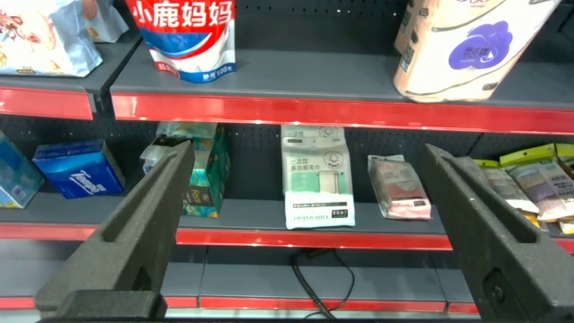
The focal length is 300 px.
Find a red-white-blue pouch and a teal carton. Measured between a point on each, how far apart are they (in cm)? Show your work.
Red-white-blue pouch: at (186, 26), depth ≈ 39.0 cm
Teal carton: at (21, 178), depth ≈ 70.6 cm
Offset in the image plane ≈ 55.7 cm
Depth offset = 70.6 - 39.0 = 31.6 cm
Distance = sqrt(offset in the image plane^2 + depth offset^2) = sqrt(55.7^2 + 31.6^2) = 64.0 cm
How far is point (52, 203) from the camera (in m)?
0.729
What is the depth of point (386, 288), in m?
0.989
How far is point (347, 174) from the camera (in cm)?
73.1
